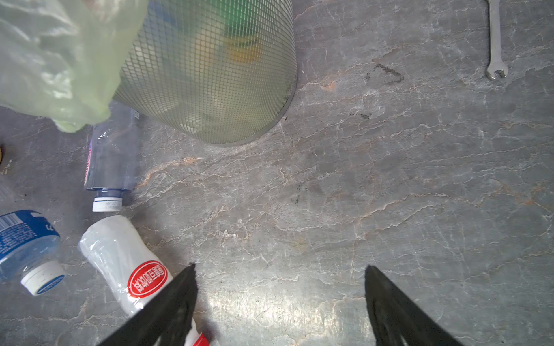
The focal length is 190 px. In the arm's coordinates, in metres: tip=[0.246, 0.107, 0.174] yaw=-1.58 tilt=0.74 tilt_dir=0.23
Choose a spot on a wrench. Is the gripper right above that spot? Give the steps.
Wrench: at (497, 66)
Where the gripper would land: (305, 240)
Error right in the picture: about 0.249 m
Error up in the picture: about 0.197 m
Picture right, in the arm's axes = (cos(yaw), sin(yaw)) = (cos(-1.58), sin(-1.58)) = (-0.009, -1.000)
Picture up, in the arm's axes = (-sin(yaw), cos(yaw)) = (1.000, -0.009)
Move = error right * picture right + error up * picture up = 0.249 * (-0.009, -1.000) + 0.197 * (1.000, -0.009) = (0.195, -0.251) m
Goal = tip + move = (0.246, 0.107) + (0.195, -0.251) = (0.441, -0.144) m
Distance to move = sqrt(0.195^2 + (-0.251)^2) = 0.318 m
Lined up (within 0.02 m)? 0.318 >= 0.02, so no
